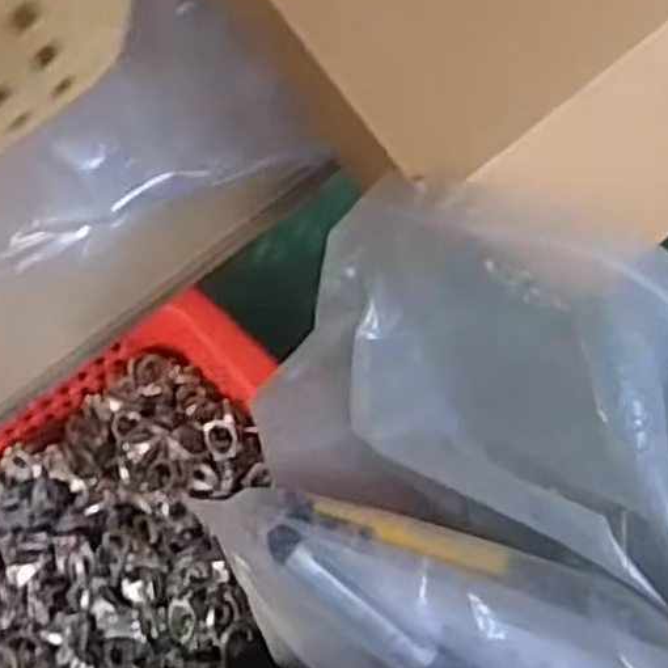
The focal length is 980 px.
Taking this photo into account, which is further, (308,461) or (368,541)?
(308,461)

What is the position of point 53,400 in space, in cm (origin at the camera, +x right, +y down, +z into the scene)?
(-17.9, 4.3, 63.7)

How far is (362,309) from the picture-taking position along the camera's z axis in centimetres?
40.9

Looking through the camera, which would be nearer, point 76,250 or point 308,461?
point 308,461

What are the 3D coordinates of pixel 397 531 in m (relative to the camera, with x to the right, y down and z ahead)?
(0.025, 0.079, 0.388)

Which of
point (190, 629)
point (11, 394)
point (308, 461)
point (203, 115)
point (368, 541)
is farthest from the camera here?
point (190, 629)

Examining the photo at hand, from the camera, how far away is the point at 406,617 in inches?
15.04

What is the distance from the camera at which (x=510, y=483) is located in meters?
0.376

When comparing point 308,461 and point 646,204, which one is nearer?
point 646,204

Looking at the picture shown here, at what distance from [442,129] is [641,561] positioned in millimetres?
184

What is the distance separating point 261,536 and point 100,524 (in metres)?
0.260

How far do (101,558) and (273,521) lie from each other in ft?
0.803

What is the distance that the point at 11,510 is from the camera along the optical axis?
63.2 centimetres

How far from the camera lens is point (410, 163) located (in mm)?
380

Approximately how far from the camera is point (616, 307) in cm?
35.4

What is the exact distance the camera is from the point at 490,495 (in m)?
0.379

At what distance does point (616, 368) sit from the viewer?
350 mm

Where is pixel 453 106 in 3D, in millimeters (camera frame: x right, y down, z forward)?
(47, -88, 388)

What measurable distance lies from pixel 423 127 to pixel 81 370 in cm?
34.0

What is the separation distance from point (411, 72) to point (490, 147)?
1.68 inches

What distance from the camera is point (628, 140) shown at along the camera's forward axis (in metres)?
0.380

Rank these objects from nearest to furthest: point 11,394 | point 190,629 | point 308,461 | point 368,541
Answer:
1. point 368,541
2. point 308,461
3. point 11,394
4. point 190,629

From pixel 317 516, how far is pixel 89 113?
212mm
